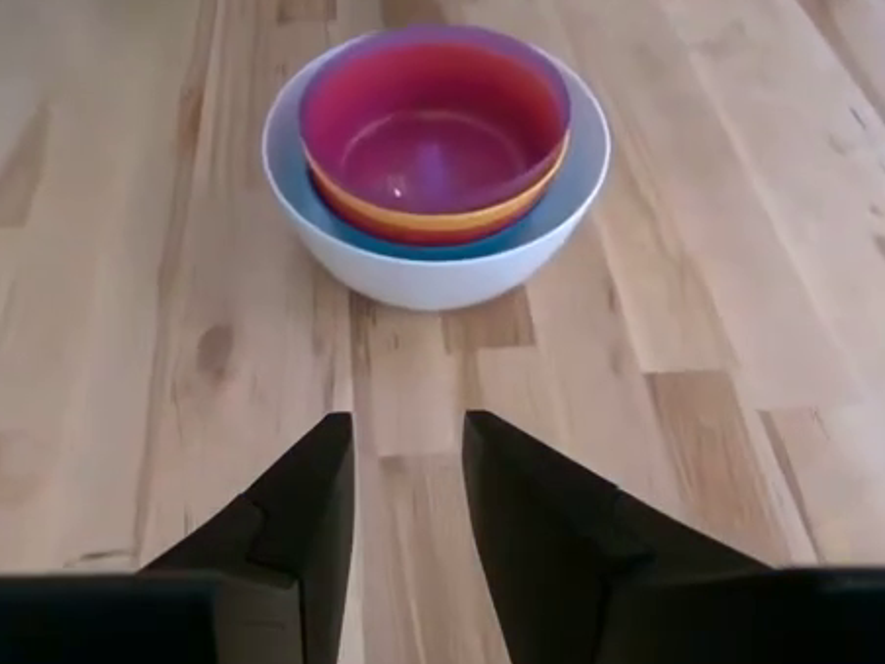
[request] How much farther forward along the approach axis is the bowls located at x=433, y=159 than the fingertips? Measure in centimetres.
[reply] 24.8 cm
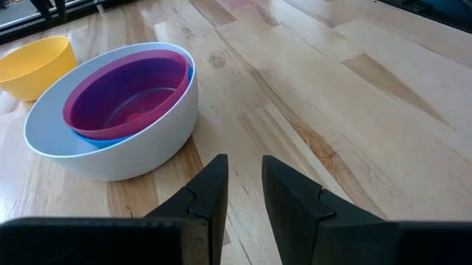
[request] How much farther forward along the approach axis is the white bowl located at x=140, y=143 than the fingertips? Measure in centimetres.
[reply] 7.5 cm
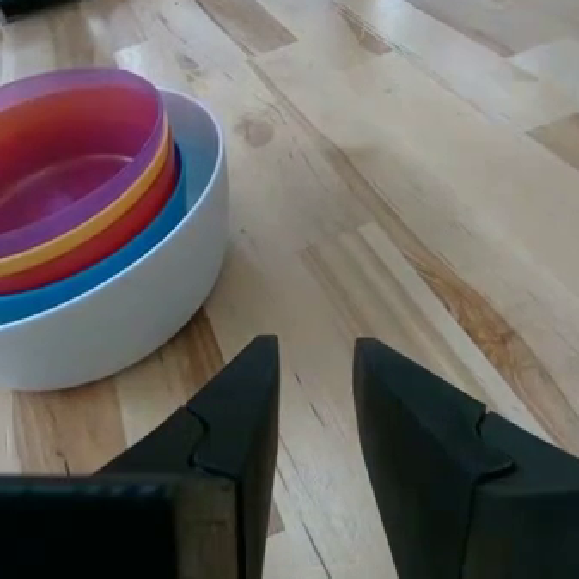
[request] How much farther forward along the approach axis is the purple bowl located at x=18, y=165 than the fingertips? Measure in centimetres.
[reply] 17.6 cm
